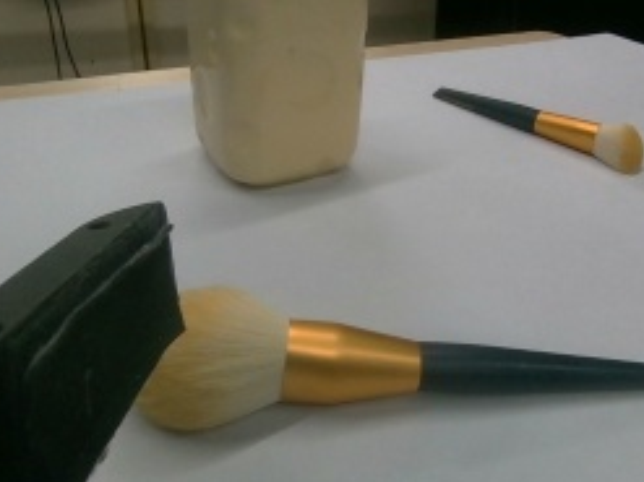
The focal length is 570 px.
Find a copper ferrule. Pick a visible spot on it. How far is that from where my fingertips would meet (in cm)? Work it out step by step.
Where the fingertips would meet: pixel (434, 222), depth ~ 11.4 cm
Copper ferrule: pixel (353, 363), depth ~ 18.5 cm
Ahead = object depth - fingertip depth = 18.5 - 11.4 = 7.1 cm
Right of the fingertips ~ -2.0 cm
Down from the fingertips ~ 5.1 cm
Straight-line distance = sqrt(ahead**2 + right**2 + down**2) = sqrt(7.1**2 + (-2.0)**2 + 5.1**2) = 9.0 cm
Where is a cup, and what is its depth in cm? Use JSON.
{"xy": [277, 11], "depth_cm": 26.9}
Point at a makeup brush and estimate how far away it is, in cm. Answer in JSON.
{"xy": [248, 360], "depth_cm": 17.4}
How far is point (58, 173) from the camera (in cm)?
31.5
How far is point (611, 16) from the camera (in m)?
1.31
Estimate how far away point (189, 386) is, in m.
0.17
